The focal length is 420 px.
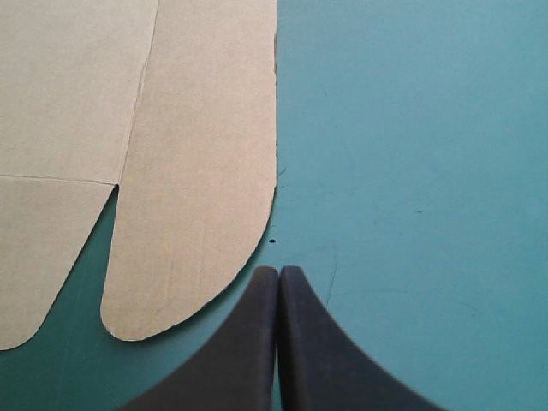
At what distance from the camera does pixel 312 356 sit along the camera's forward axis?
0.247 feet

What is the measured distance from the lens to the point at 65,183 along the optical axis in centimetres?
24.2

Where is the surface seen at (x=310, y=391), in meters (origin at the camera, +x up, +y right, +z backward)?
(-0.031, 0.006, -0.064)

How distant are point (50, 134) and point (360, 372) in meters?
0.25

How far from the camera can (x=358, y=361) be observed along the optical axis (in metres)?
0.07

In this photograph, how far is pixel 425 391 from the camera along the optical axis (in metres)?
0.17

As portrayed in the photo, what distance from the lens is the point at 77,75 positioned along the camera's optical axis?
0.924ft

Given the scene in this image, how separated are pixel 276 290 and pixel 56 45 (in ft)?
0.89

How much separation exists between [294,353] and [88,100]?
24.5 centimetres

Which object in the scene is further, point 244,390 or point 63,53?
point 63,53

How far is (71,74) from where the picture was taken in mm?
282

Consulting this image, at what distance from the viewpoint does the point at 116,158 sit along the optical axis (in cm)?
24.9

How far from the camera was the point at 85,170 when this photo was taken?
0.25 meters

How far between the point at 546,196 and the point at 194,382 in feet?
0.69

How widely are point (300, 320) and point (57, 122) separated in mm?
233

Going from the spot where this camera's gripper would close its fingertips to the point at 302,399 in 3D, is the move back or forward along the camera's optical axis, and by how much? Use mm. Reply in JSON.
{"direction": "back", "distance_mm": 60}

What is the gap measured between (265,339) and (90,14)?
0.994 feet

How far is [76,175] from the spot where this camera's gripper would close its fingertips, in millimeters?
171

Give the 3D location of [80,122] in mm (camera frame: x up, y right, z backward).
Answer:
(39, -119, -264)

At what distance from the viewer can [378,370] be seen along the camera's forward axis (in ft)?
0.24

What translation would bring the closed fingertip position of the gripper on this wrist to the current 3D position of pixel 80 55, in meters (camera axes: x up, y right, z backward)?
(0.121, -0.132, -0.168)

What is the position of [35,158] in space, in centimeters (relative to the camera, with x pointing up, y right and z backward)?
(1.6, -13.9, -25.0)

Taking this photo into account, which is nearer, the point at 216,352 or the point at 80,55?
the point at 216,352

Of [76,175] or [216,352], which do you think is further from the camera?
[76,175]
